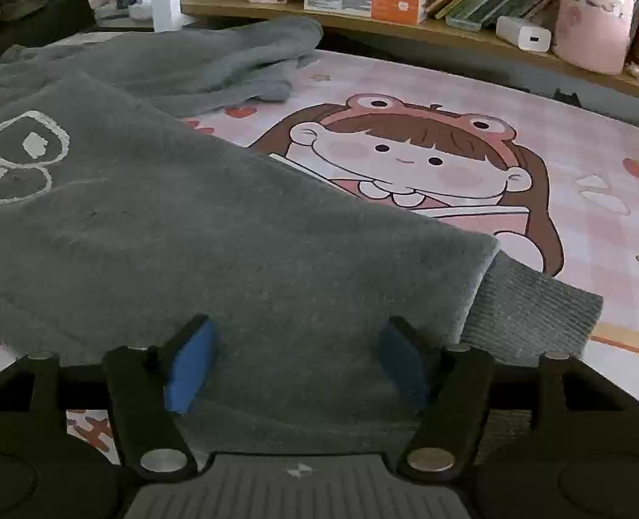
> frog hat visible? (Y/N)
Y.
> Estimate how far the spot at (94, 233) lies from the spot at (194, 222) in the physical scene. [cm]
4.6 cm.
